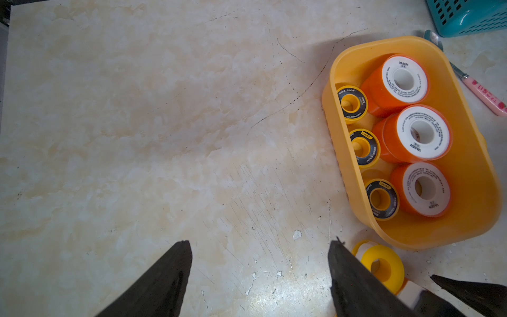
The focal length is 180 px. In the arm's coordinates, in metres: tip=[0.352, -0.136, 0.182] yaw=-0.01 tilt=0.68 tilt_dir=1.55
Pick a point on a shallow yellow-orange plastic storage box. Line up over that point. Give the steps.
Shallow yellow-orange plastic storage box: pixel (411, 231)
Spot straight below the gripper: (254, 215)
Gap right in the image: about 0.200 m
Gap up in the image: about -0.016 m
Image right, in the arm's axes = (cos(yaw), sin(yaw)) = (cos(-0.01), sin(-0.01)) = (1.000, -0.010)
Image up, in the arm's axes = (-sin(yaw), cos(yaw)) = (0.010, 1.000)
Move = gap right * image right + gap up * image up = 0.200 * (1.000, -0.010) + (-0.016) * (0.010, 1.000) = (0.200, -0.018) m
Goal = tip + move = (0.352, -0.136) + (0.200, -0.018) = (0.552, -0.154) m
Distance to move = sqrt(0.200^2 + (-0.018)^2) = 0.201 m
Lined up to begin with (within 0.02 m)? 0.201 >= 0.02, so no
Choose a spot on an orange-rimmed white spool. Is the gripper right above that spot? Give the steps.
Orange-rimmed white spool: pixel (395, 87)
Spot straight below the gripper: (254, 215)
Gap right in the image: about 0.187 m
Gap up in the image: about 0.159 m
Image right, in the arm's axes = (cos(yaw), sin(yaw)) = (cos(-0.01), sin(-0.01)) = (1.000, -0.010)
Image up, in the arm's axes = (-sin(yaw), cos(yaw)) = (0.010, 1.000)
Move = gap right * image right + gap up * image up = 0.187 * (1.000, -0.010) + 0.159 * (0.010, 1.000) = (0.189, 0.157) m
Goal = tip + move = (0.352, -0.136) + (0.189, 0.157) = (0.541, 0.021) m
Distance to move = sqrt(0.189^2 + 0.157^2) = 0.246 m
Lined up (within 0.02 m)? 0.246 >= 0.02, so no
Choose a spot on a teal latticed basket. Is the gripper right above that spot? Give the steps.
Teal latticed basket: pixel (460, 17)
Spot straight below the gripper: (254, 215)
Gap right in the image: about 0.318 m
Gap up in the image: about 0.278 m
Image right, in the arm's axes = (cos(yaw), sin(yaw)) = (cos(-0.01), sin(-0.01)) = (1.000, -0.010)
Image up, in the arm's axes = (-sin(yaw), cos(yaw)) = (0.010, 1.000)
Move = gap right * image right + gap up * image up = 0.318 * (1.000, -0.010) + 0.278 * (0.010, 1.000) = (0.321, 0.275) m
Goal = tip + move = (0.352, -0.136) + (0.321, 0.275) = (0.673, 0.139) m
Distance to move = sqrt(0.321^2 + 0.275^2) = 0.423 m
Lined up (within 0.02 m)? 0.423 >= 0.02, so no
